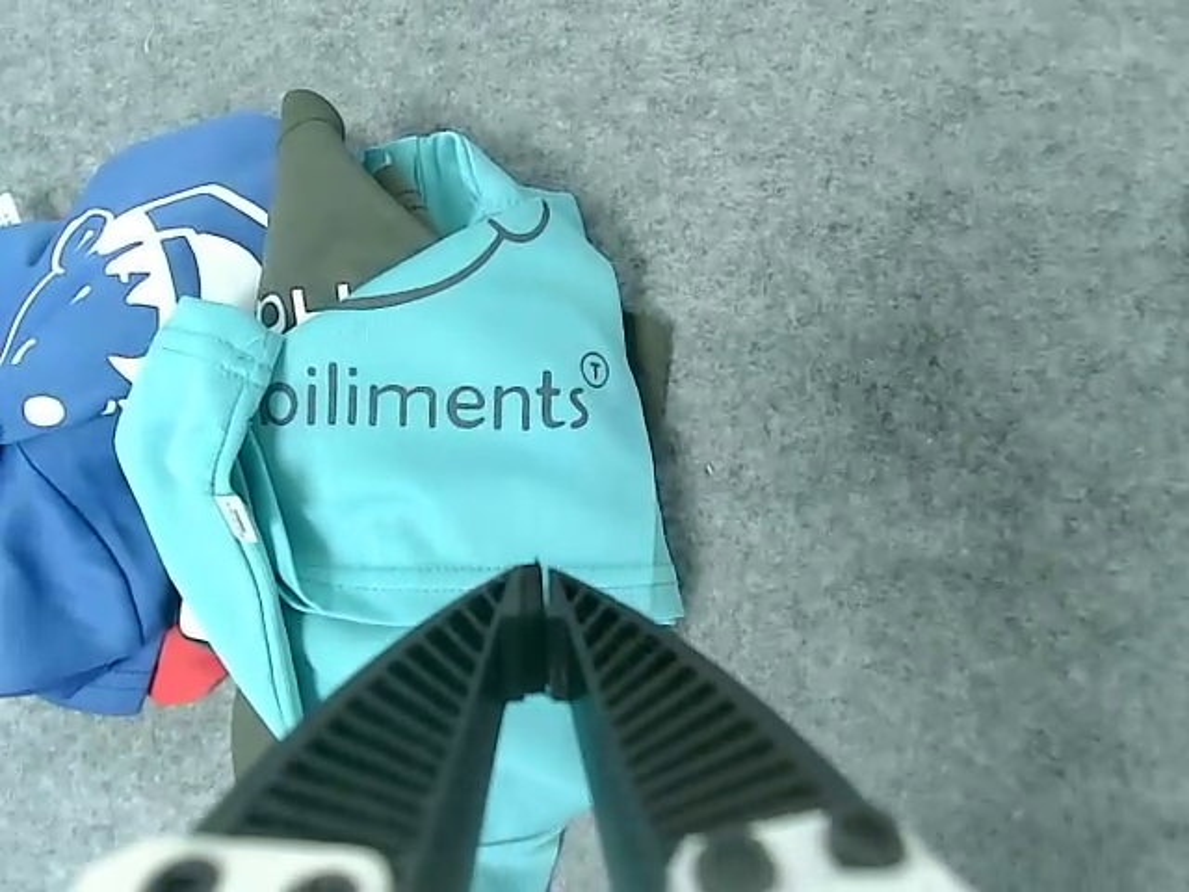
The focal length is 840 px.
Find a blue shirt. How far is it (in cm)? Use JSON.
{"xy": [75, 467], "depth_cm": 26.5}
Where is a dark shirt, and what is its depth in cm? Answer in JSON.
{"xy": [326, 196], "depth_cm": 25.2}
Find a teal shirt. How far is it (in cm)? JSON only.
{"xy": [467, 448], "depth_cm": 25.3}
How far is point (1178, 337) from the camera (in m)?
0.29
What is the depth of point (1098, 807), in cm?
27.0
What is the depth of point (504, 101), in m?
0.33
